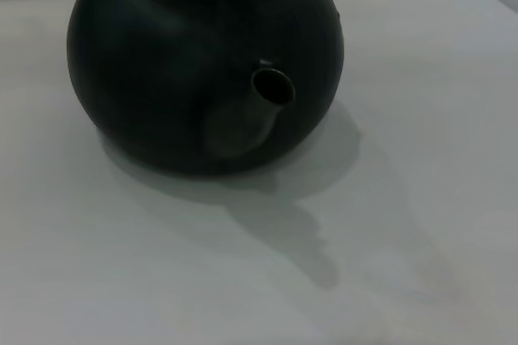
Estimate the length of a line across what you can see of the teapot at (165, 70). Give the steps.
Physical size ≈ 12.4 cm
Edge pixels: (69, 70), (341, 70)
Size in the image = 341 − 69 = 272 px
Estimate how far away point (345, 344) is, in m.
0.232
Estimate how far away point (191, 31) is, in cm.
23.9
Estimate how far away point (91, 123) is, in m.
0.326
